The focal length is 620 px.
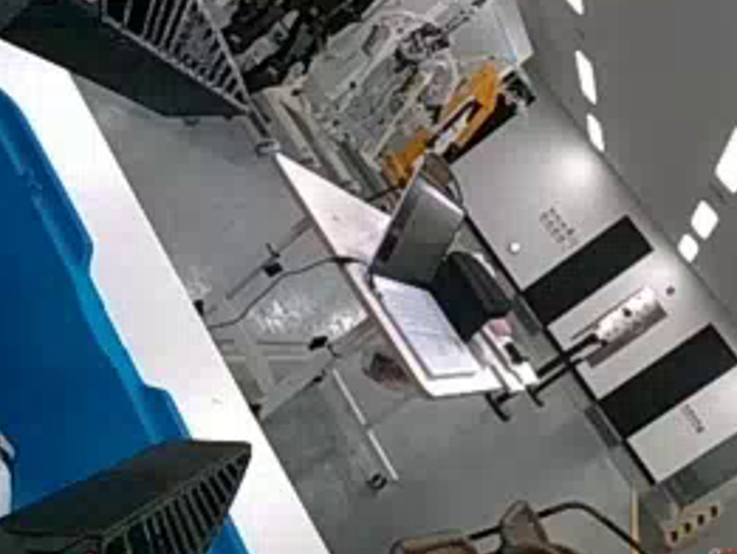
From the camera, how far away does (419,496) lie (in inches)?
102.94

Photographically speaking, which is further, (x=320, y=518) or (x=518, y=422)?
(x=518, y=422)

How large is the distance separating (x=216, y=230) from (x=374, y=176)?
3.29 m

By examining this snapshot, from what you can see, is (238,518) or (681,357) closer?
(238,518)

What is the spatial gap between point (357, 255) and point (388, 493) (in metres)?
1.43

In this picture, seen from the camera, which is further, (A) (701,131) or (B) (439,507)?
(A) (701,131)

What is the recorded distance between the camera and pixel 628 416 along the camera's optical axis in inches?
337.16

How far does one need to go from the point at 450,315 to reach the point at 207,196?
5.355 ft

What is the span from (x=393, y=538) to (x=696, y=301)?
7507mm

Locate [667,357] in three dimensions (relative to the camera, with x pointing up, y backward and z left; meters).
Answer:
(-1.176, -8.338, -4.334)

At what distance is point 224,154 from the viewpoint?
3280 mm

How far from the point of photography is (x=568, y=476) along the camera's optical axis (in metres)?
5.29

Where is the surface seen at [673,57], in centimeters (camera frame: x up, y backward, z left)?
(176.5, -457.2, -243.6)

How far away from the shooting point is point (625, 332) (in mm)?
8411

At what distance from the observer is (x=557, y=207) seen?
327.74 inches

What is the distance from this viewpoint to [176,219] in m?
2.46

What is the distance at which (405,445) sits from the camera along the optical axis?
112.80 inches

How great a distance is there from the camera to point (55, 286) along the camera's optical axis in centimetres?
33.8

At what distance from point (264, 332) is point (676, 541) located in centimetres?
669.7

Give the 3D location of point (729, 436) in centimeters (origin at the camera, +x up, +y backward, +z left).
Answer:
(-234.2, -820.1, -524.6)

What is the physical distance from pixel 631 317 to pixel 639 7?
5.00m

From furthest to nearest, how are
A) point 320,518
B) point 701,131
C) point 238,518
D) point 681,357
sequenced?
point 681,357, point 701,131, point 320,518, point 238,518

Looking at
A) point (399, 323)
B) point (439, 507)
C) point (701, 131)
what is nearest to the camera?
point (399, 323)
